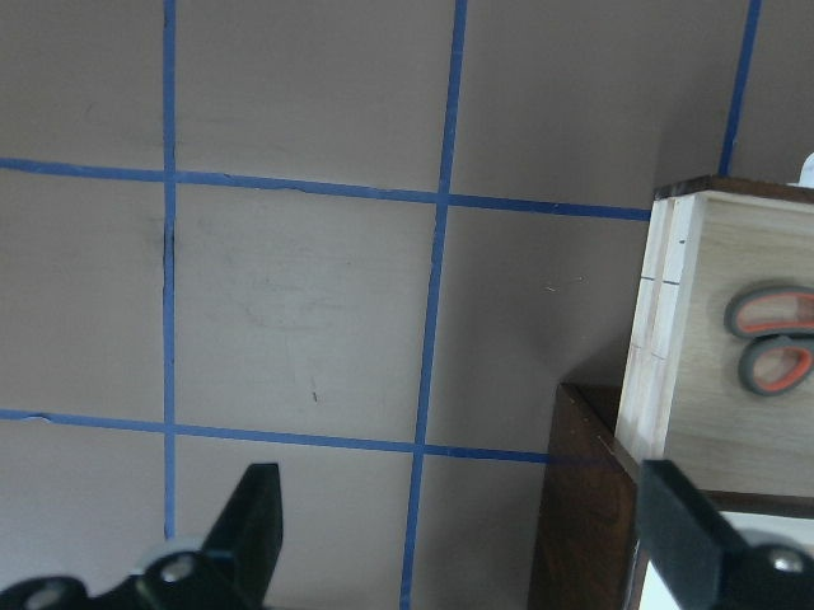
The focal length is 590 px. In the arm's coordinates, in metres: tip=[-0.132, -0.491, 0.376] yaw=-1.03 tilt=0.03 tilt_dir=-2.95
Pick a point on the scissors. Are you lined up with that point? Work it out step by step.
Scissors: at (770, 317)
Spot straight below the gripper: (428, 313)
Offset right in the picture ~ 0.255 m
Offset up in the picture ~ 0.009 m
Picture right, in the arm's axes = (cos(yaw), sin(yaw)) = (cos(-1.03), sin(-1.03)) = (0.515, -0.857)
Picture up, in the arm's axes = (-sin(yaw), cos(yaw)) = (0.857, 0.515)
Move = offset right * picture right + offset up * picture up = 0.255 * (0.515, -0.857) + 0.009 * (0.857, 0.515) = (0.139, -0.214) m
New position = tip + move = (-0.132, -0.491) + (0.139, -0.214) = (0.007, -0.705) m
Distance to move = sqrt(0.139**2 + (-0.214)**2) = 0.255 m
Lined up (within 0.02 m)? 0.255 >= 0.02, so no
